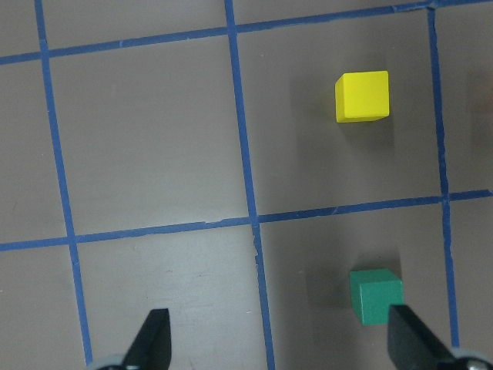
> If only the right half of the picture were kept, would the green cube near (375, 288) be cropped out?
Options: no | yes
no
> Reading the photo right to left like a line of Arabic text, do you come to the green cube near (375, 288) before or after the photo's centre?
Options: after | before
before
